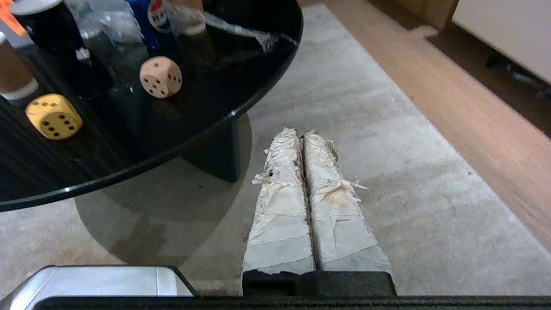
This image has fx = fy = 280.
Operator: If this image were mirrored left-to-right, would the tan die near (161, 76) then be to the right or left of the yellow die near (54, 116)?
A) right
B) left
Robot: B)
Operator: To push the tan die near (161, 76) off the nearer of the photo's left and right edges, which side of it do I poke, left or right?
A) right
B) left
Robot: A)
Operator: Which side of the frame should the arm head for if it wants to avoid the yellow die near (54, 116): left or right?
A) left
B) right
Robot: B)
